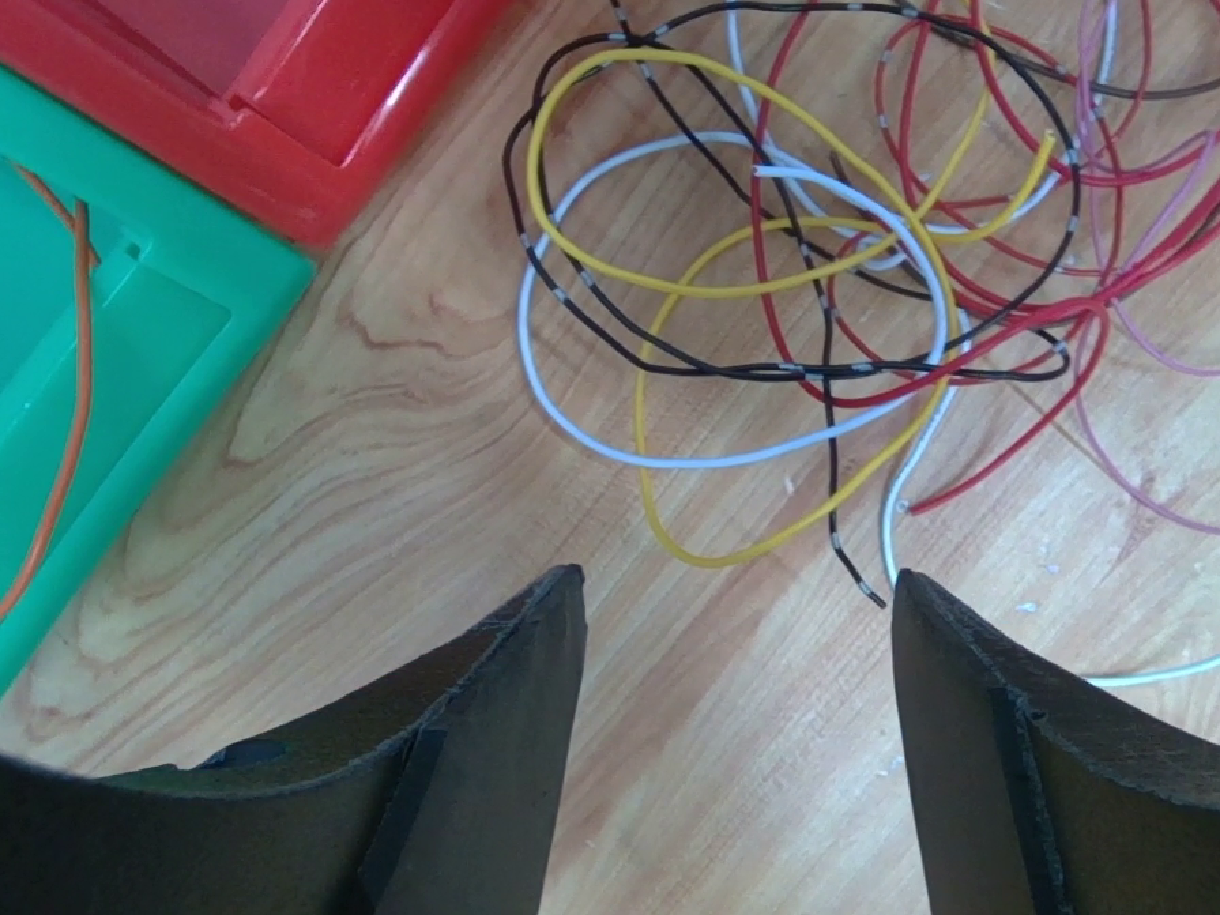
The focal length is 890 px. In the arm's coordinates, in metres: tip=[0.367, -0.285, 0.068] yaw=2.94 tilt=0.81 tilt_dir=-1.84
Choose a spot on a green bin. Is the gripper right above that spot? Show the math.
Green bin: pixel (165, 296)
Spot straight below the gripper: (724, 552)
Error right in the picture ≈ -0.097 m
Error up in the picture ≈ 0.051 m
Picture right, in the arm's axes = (cos(yaw), sin(yaw)) = (cos(2.94), sin(2.94)) = (-0.980, 0.200)
Picture up, in the arm's axes = (-sin(yaw), cos(yaw)) = (-0.200, -0.980)
Move = error right × picture right + error up × picture up = -0.097 × (-0.980, 0.200) + 0.051 × (-0.200, -0.980) = (0.085, -0.069) m
New position = tip + move = (0.367, -0.285) + (0.085, -0.069) = (0.452, -0.354) m
Length of the move = √(0.085² + (-0.069)²) = 0.109 m
Lined up (within 0.02 m)? 0.109 ≥ 0.02, so no
